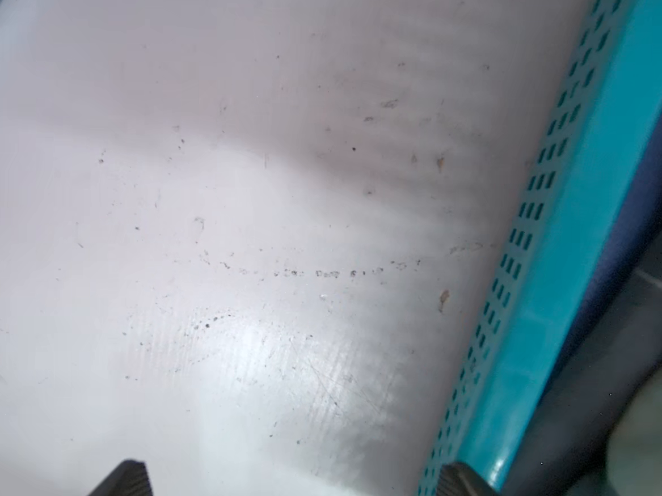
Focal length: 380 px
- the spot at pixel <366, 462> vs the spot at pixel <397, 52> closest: spot at pixel <397, 52>
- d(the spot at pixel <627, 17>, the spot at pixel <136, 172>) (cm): 19
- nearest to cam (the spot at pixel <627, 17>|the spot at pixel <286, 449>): spot at pixel <627, 17>
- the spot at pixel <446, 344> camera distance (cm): 20
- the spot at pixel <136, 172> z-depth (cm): 19
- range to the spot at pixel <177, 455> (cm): 22
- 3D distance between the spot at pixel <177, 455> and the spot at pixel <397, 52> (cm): 24
